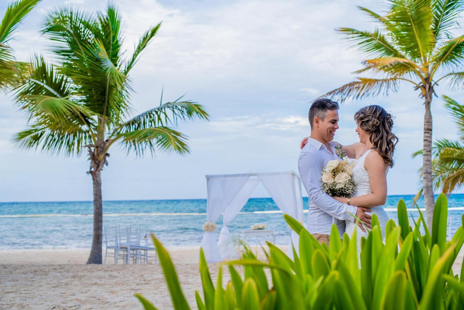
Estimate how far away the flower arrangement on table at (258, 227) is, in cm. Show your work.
Edges: (250, 227), (266, 226)
Actual span ≈ 42.1 cm
Span in pixels = √((266 − 250)² + (227 − 226)²) = 16 px
Focal length ≈ 410 px
Distance from the camera = focal length × actual span / span in pixels = 410 × 42.1 / 16 = 1078.8 cm
